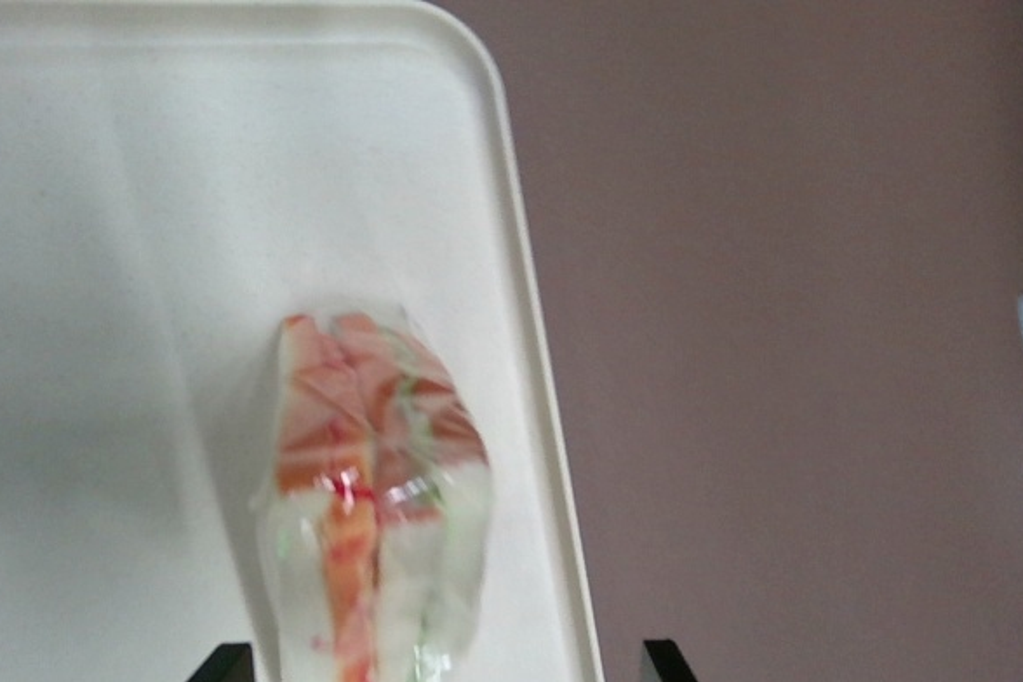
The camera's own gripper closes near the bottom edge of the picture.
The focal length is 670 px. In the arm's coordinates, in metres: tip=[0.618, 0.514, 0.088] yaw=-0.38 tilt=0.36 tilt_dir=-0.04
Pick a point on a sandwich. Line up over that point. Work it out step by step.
Sandwich: at (369, 524)
Going straight down, the gripper lands at: (420, 607)
Offset right in the image ≈ -0.014 m
Offset up in the image ≈ 0.025 m
Image right, in the arm's axes = (cos(yaw), sin(yaw)) = (cos(-0.38), sin(-0.38)) = (0.929, -0.371)
Image up, in the arm's axes = (-sin(yaw), cos(yaw)) = (0.371, 0.929)
Move = offset right × image right + offset up × image up = -0.014 × (0.929, -0.371) + 0.025 × (0.371, 0.929) = (-0.004, 0.028) m
New position = tip + move = (0.618, 0.514) + (-0.004, 0.028) = (0.614, 0.542) m
Length of the move = √((-0.004)² + 0.028²) = 0.028 m
Lined up already (within 0.02 m)? 0.028 ≥ 0.02, so no
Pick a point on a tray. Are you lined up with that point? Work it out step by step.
Tray: at (91, 209)
Going straight down, the gripper lands at: (420, 607)
Offset right in the image ≈ -0.090 m
Offset up in the image ≈ 0.121 m
Image right, in the arm's axes = (cos(yaw), sin(yaw)) = (cos(-0.38), sin(-0.38)) = (0.929, -0.371)
Image up, in the arm's axes = (-sin(yaw), cos(yaw)) = (0.371, 0.929)
Move = offset right × image right + offset up × image up = -0.090 × (0.929, -0.371) + 0.121 × (0.371, 0.929) = (-0.039, 0.146) m
New position = tip + move = (0.618, 0.514) + (-0.039, 0.146) = (0.579, 0.660) m
Length of the move = √((-0.039)² + 0.146²) = 0.151 m
Lined up (within 0.02 m)? 0.151 ≥ 0.02, so no
